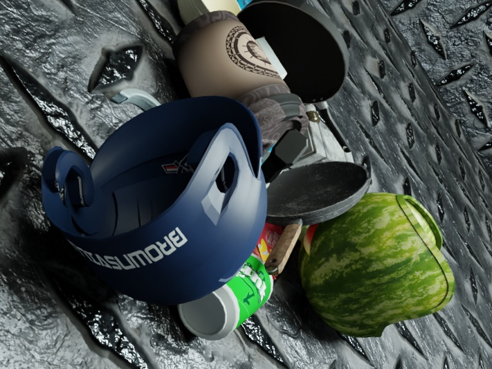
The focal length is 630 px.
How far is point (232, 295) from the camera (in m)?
0.814
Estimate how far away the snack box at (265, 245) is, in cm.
107.2
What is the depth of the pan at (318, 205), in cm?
98.8
